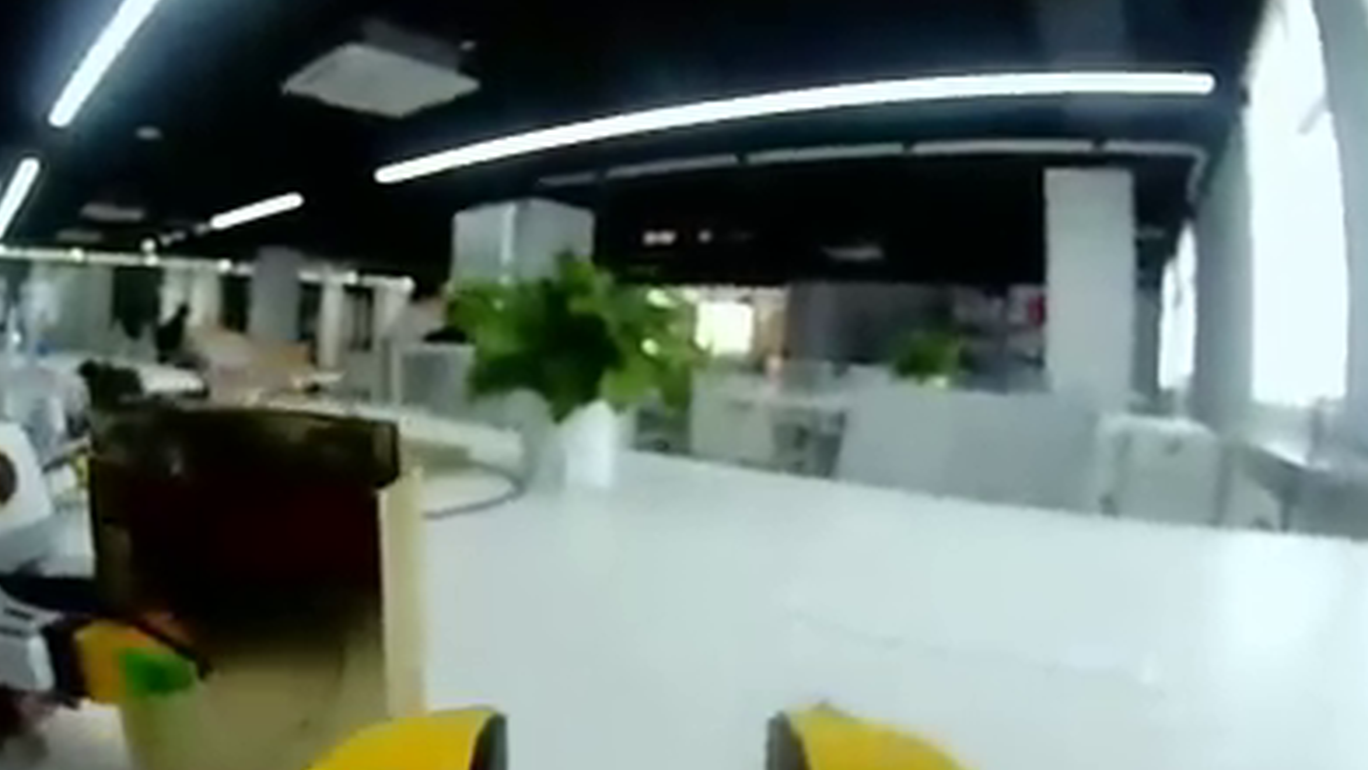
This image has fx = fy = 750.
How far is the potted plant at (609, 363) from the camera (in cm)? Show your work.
True size: about 27.1 cm
Edge pixels: (504, 394), (693, 340)
Size in the image = sqrt((693 - 504)^2 + (394 - 340)^2) = 197 px
Distance from the camera = focal length * true size / size in the image = 750 * 27.1 / 197 = 103.2 cm
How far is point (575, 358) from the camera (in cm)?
97.3
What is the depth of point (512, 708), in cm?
37.5
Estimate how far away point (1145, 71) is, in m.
3.042
